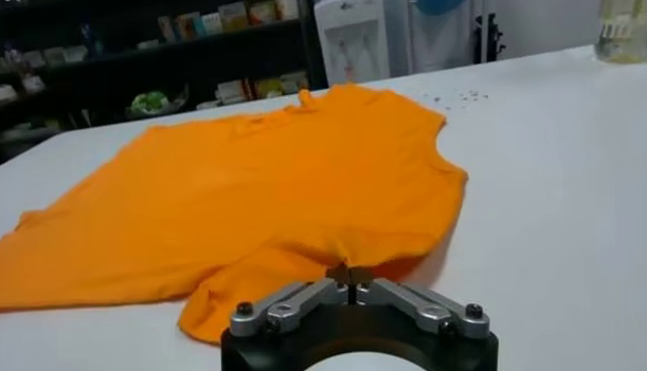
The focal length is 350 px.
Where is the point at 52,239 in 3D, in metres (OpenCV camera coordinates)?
(-0.312, 0.062, 0.406)

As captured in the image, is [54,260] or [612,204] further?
[54,260]

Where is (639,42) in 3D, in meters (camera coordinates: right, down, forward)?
(0.444, -0.201, 0.485)

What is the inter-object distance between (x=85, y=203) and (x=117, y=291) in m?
0.230

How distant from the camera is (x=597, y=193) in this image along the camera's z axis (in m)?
0.288

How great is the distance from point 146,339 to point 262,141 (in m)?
0.329

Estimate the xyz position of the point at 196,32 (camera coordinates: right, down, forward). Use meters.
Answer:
(-0.676, -0.817, 1.888)

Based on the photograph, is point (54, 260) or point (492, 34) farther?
point (492, 34)

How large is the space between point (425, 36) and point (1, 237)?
1869 millimetres

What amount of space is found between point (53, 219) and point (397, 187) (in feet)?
1.425

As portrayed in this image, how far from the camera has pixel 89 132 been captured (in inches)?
31.31

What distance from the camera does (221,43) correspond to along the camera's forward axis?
6.437 ft

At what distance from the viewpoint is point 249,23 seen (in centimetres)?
182.1

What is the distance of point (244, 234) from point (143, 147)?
1.231ft

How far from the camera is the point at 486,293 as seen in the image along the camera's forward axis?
231 mm

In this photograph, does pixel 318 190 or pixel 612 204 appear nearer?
pixel 612 204

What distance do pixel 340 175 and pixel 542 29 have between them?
189.2cm

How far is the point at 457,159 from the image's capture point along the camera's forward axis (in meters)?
0.380

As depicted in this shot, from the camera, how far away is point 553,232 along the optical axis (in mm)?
264

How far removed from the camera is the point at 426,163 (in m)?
0.380

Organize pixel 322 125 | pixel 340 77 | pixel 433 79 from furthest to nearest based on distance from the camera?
pixel 340 77
pixel 433 79
pixel 322 125

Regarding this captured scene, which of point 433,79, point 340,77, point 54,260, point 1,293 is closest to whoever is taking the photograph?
point 1,293

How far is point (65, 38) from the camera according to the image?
207.4 centimetres
